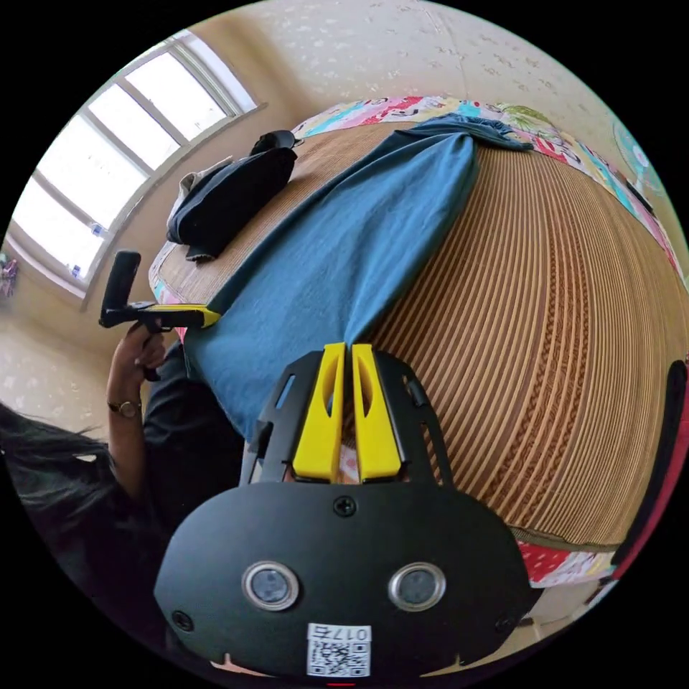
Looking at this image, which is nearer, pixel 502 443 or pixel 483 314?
pixel 502 443

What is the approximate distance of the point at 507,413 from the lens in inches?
5.25

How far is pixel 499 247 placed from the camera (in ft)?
0.60

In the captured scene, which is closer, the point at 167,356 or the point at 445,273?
the point at 445,273

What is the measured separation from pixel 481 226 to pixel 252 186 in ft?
1.59

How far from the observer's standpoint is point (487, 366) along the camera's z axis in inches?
6.07

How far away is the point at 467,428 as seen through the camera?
0.472 feet

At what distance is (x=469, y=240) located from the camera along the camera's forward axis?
0.649 ft

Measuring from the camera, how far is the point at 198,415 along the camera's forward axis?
0.33 m

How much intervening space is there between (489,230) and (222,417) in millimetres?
550

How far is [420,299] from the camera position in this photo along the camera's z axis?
19.3cm

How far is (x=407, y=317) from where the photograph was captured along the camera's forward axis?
191mm

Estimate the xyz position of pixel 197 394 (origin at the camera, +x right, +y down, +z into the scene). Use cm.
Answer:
(-31.0, 8.9, 34.9)

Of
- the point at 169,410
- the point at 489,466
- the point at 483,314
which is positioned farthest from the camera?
the point at 169,410

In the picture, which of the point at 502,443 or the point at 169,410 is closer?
the point at 502,443

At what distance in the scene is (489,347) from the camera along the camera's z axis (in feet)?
0.52

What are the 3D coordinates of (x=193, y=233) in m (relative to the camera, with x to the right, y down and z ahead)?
(-0.344, -0.268, 0.331)

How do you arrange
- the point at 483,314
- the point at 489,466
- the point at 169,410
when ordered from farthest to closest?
the point at 169,410
the point at 483,314
the point at 489,466

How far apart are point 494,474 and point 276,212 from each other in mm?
537

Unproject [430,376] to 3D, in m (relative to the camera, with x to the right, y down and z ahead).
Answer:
(0.076, 0.022, 0.168)

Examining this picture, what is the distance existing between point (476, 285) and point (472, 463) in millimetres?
173

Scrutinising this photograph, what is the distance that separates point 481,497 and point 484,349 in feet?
0.43

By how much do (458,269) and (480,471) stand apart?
201mm
